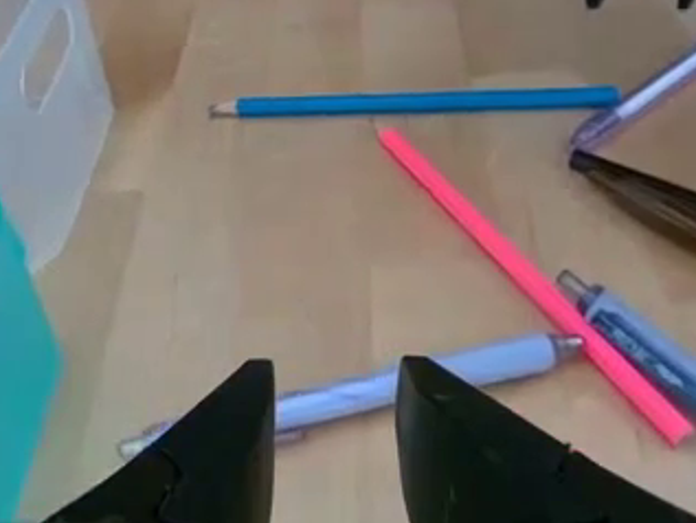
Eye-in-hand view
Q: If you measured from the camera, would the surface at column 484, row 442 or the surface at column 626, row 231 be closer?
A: The surface at column 484, row 442
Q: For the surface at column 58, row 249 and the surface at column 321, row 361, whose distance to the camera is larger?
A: The surface at column 58, row 249
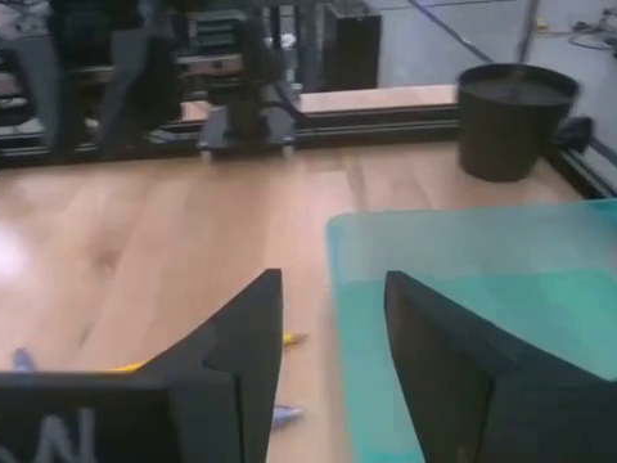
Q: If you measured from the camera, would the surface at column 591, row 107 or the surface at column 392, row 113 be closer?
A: The surface at column 392, row 113
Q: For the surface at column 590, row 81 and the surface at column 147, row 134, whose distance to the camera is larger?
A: The surface at column 590, row 81
